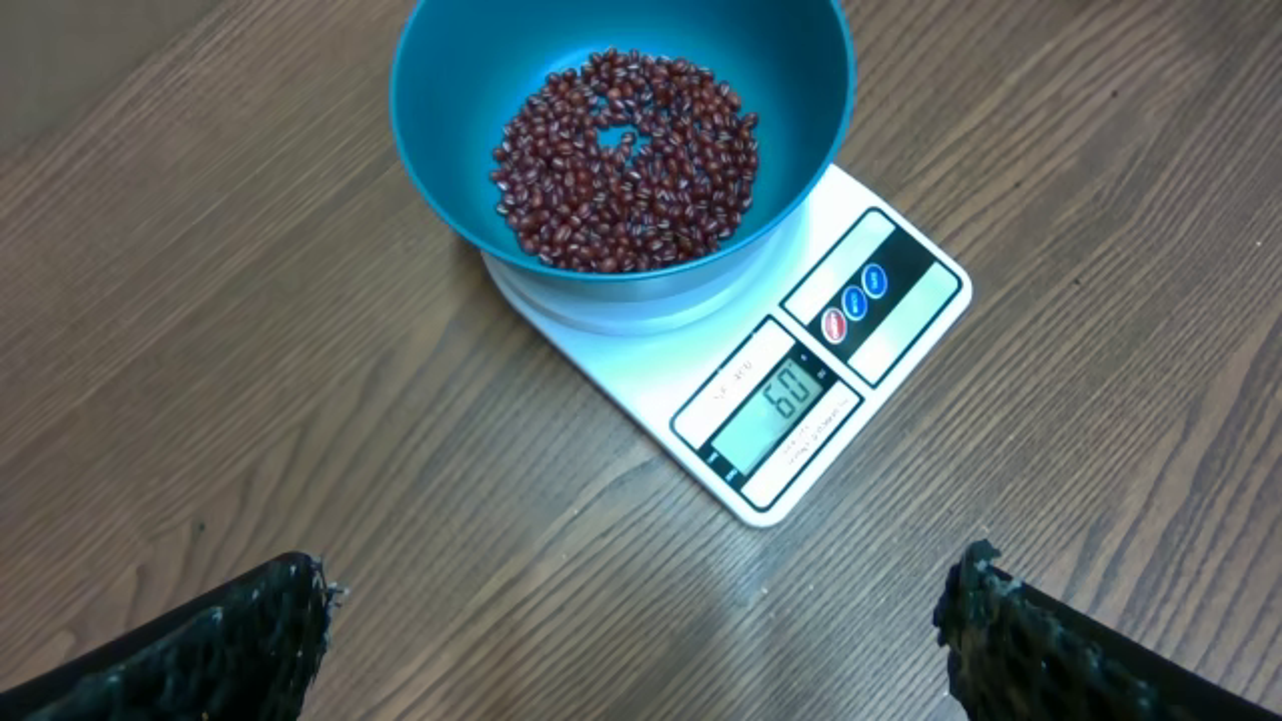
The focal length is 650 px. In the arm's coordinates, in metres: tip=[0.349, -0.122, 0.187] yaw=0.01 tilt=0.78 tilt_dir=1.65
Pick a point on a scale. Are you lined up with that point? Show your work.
Scale: at (804, 401)
Going straight down, the gripper lands at: (674, 581)
Gap right in the picture ≈ 0.057 m
Gap up in the picture ≈ 0.074 m
Picture right, in the arm's axes = (cos(yaw), sin(yaw)) = (cos(0.01), sin(0.01)) = (1.000, 0.010)
Picture up, in the arm's axes = (-sin(yaw), cos(yaw)) = (-0.010, 1.000)
Move = gap right · picture right + gap up · picture up = 0.057 · (1.000, 0.010) + 0.074 · (-0.010, 1.000) = (0.056, 0.075) m
New position = tip + move = (0.349, -0.122) + (0.056, 0.075) = (0.405, -0.047) m
Distance to move = √(0.056² + 0.075²) = 0.094 m
Lined up (within 0.02 m)? 0.094 ≥ 0.02, so no
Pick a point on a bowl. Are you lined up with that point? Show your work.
Bowl: at (451, 81)
Going straight down, the gripper lands at: (674, 581)
Gap right in the picture ≈ -0.087 m
Gap up in the picture ≈ 0.196 m
Picture right, in the arm's axes = (cos(yaw), sin(yaw)) = (cos(0.01), sin(0.01)) = (1.000, 0.010)
Picture up, in the arm's axes = (-sin(yaw), cos(yaw)) = (-0.010, 1.000)
Move = gap right · picture right + gap up · picture up = -0.087 · (1.000, 0.010) + 0.196 · (-0.010, 1.000) = (-0.089, 0.195) m
New position = tip + move = (0.349, -0.122) + (-0.089, 0.195) = (0.260, 0.073) m
Distance to move = √((-0.089)² + 0.195²) = 0.214 m
Lined up (within 0.02 m)? 0.214 ≥ 0.02, so no
